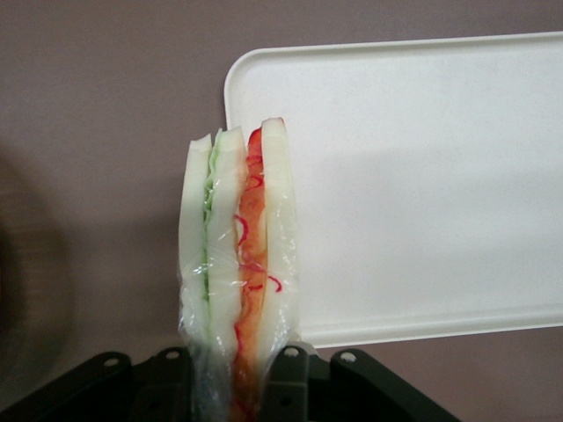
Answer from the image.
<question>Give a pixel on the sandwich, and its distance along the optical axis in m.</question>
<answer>x=237, y=263, 0.141 metres</answer>
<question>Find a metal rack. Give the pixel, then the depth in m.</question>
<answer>no metal rack in this image</answer>
